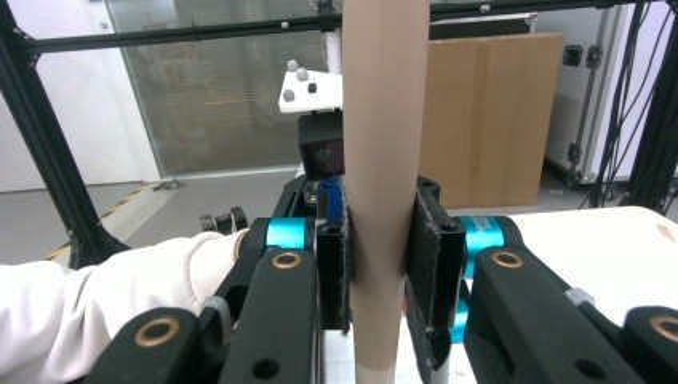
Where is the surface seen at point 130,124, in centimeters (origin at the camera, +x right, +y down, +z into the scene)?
(-161.4, -52.1, 267.1)

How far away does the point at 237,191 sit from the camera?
2.545m

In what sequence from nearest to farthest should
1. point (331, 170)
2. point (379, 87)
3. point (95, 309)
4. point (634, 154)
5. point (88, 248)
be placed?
point (379, 87)
point (331, 170)
point (95, 309)
point (88, 248)
point (634, 154)

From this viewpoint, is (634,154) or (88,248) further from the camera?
(634,154)

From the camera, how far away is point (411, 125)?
7.9 cm

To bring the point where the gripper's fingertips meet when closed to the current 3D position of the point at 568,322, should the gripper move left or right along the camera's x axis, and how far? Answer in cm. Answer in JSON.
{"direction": "right", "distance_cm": 2.6}

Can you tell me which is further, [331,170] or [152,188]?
[152,188]

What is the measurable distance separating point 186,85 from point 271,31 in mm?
1864

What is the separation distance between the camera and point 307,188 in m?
0.195

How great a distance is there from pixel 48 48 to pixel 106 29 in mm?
1737

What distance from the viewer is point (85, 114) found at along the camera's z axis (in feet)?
8.640

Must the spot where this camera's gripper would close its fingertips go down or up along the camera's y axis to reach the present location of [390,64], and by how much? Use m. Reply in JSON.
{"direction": "up", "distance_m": 0.033}

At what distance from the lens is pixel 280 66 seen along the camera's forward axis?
2532mm

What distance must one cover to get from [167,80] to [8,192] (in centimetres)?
173.6

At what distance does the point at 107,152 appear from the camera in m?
2.759

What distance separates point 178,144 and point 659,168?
2858 millimetres

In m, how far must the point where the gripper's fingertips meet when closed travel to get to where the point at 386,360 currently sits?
0.057

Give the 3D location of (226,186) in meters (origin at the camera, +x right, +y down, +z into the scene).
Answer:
(-0.861, -0.038, 2.653)

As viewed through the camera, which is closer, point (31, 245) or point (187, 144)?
point (31, 245)

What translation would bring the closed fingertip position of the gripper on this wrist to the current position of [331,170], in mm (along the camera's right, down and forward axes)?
(-13, -18, 83)

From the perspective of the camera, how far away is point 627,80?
1.044m

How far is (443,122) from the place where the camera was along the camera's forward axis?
175.4 cm

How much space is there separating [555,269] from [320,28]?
0.865m

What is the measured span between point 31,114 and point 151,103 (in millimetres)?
1932

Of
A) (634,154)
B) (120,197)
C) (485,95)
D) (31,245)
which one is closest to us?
(634,154)

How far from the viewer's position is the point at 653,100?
110.3cm

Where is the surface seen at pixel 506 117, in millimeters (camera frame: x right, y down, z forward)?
(832, -367, 1725)
